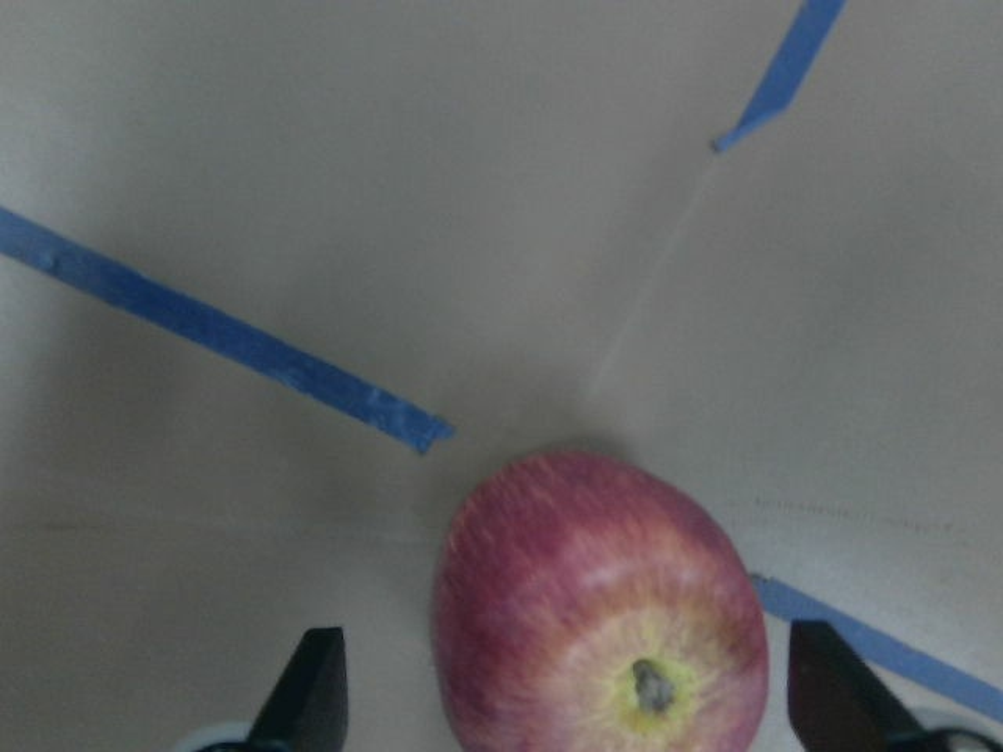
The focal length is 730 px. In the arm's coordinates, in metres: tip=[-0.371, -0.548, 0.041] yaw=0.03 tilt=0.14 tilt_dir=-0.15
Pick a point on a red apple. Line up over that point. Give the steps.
Red apple: pixel (597, 619)
Spot straight below the gripper: (562, 639)
Offset right in the picture: about 0.002 m
Offset up in the picture: about 0.015 m
Picture right, in the arm's axes = (cos(yaw), sin(yaw)) = (cos(0.03), sin(0.03)) = (1.000, 0.030)
Picture up, in the arm's axes = (-sin(yaw), cos(yaw)) = (-0.030, 1.000)
Move = offset right * picture right + offset up * picture up = 0.002 * (1.000, 0.030) + 0.015 * (-0.030, 1.000) = (0.002, 0.015) m
Target = tip + move = (-0.371, -0.548) + (0.002, 0.015) = (-0.369, -0.533) m
Distance to move = sqrt(0.002^2 + 0.015^2) = 0.015 m
Lined up before moving (within 0.02 m)? 0.015 < 0.02, so yes
